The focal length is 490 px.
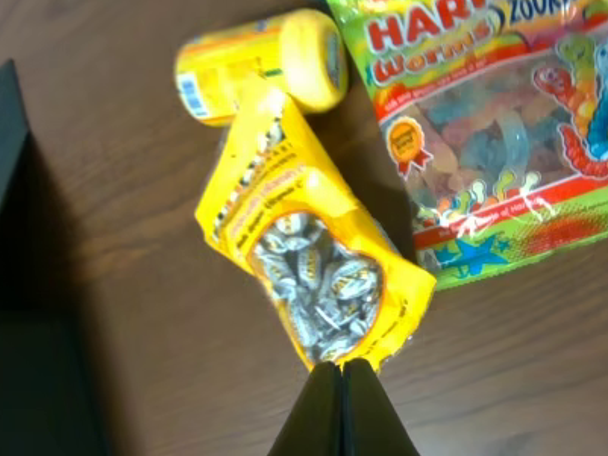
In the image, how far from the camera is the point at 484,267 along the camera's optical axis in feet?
0.797

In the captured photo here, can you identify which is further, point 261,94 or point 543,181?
point 261,94

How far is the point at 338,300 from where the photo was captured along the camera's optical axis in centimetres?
25.0

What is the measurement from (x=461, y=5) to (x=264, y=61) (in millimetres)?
111

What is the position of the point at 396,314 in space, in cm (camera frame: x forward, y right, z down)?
(24.0, 4.6, 4.2)

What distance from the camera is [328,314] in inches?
9.99

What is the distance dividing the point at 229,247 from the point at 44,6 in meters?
0.310

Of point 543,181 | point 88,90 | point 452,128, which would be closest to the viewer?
point 543,181

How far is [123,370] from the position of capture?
0.361 metres

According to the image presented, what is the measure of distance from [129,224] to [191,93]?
0.421 ft

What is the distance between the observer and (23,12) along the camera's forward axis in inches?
17.77

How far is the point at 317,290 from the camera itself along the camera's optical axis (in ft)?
0.840

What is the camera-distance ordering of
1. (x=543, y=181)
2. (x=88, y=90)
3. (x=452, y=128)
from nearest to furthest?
(x=543, y=181), (x=452, y=128), (x=88, y=90)

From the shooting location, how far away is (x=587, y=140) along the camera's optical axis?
0.721ft

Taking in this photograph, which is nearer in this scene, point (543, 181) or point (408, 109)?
point (543, 181)

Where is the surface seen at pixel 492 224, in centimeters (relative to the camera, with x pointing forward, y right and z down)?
(23.7, 9.3, -0.1)

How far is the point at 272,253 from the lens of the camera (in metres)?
0.269

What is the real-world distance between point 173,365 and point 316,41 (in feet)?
0.756

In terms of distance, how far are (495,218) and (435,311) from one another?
0.203ft

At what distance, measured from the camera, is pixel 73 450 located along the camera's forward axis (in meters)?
0.343

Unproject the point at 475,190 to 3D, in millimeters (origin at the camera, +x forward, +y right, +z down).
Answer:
(237, 84, -19)

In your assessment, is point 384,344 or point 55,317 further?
point 55,317

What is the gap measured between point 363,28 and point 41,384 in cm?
30.9
